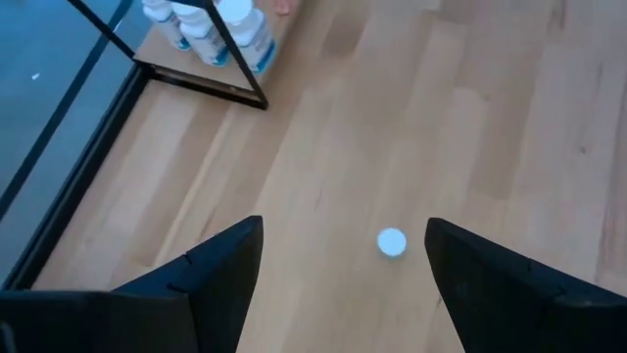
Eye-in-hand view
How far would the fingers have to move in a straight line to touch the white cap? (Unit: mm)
Looks like 210 mm.

